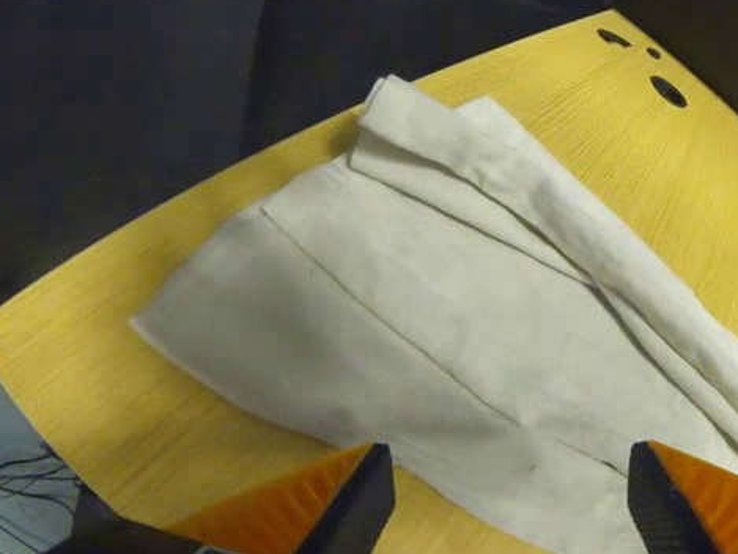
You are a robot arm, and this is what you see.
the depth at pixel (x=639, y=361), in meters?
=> 0.242 m
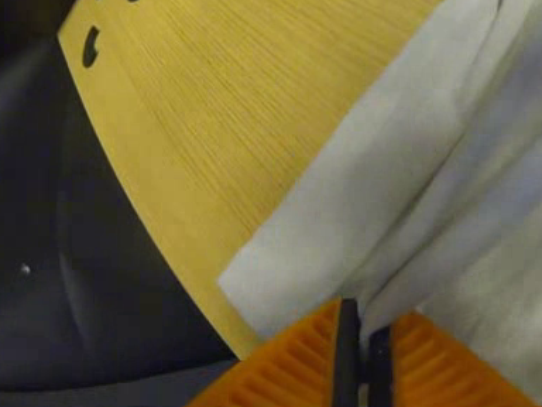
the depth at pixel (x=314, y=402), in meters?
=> 0.092 m
